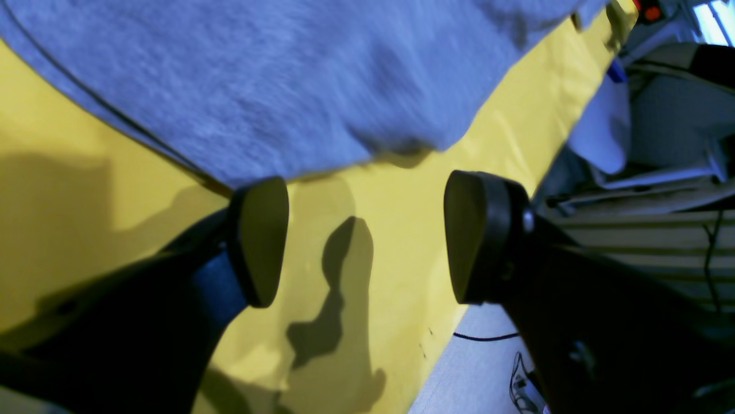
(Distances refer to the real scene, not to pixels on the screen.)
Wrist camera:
The distance of pixel 220,76 from pixel 325,230 is about 8.5 cm.
From where the picture was taken, pixel 220,76 is about 13.4 cm away.
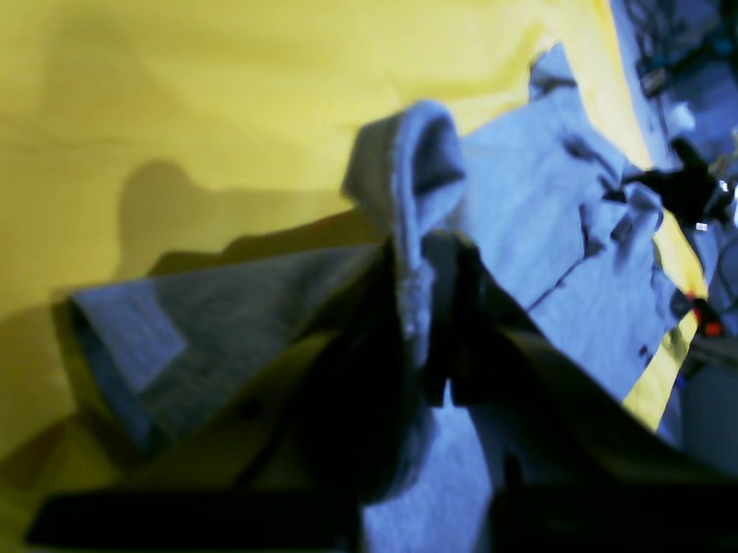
The distance of pixel 201,22 from pixel 30,134 is about 8.8 cm.
From where the picture was taken, pixel 15,152 is about 14.2 cm away.
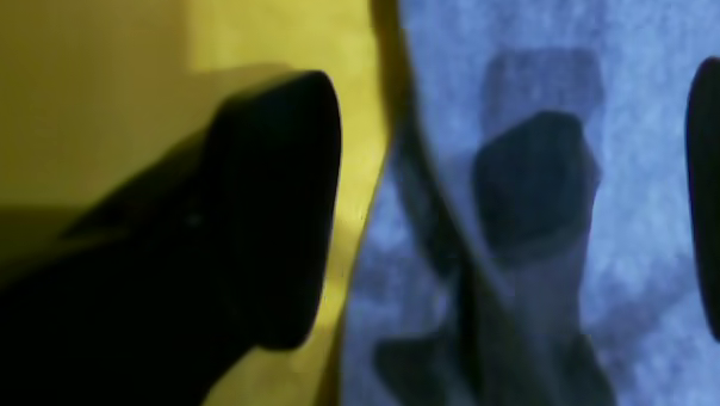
The distance of pixel 368,160 from pixel 341,344 is about 3.9 cm.
From where the picture was taken, pixel 82,81 is about 13.3 cm away.
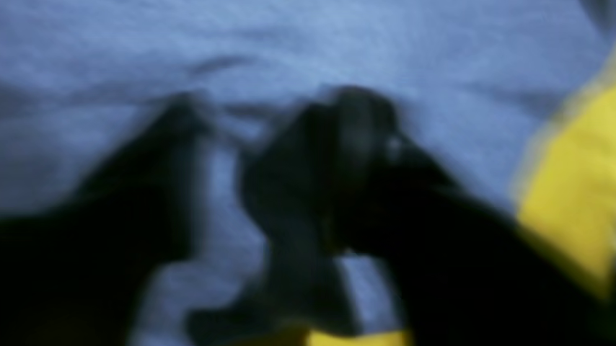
The distance of pixel 573,163 from pixel 548,218 is about 5.3 cm.
From where the picture was taken, pixel 582,167 is about 26.8 cm away.
